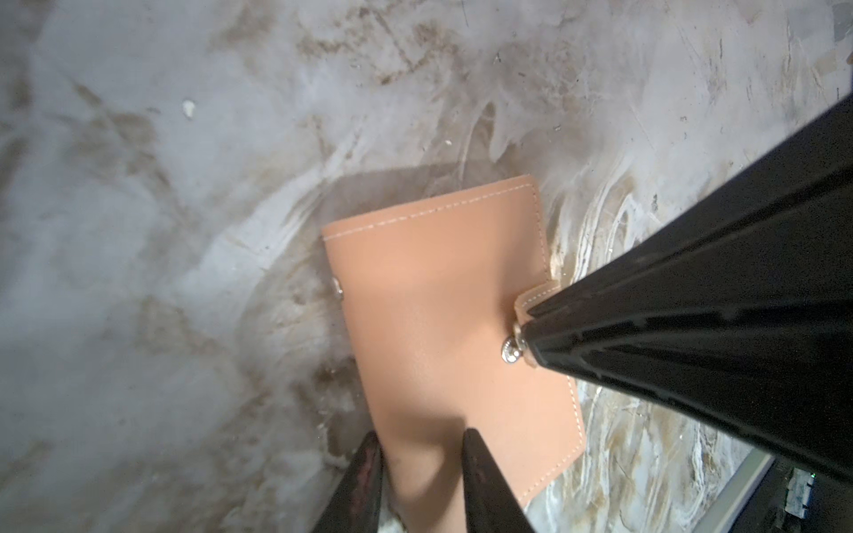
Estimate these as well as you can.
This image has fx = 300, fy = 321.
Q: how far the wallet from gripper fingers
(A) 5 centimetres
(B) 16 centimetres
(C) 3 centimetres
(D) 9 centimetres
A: (A)
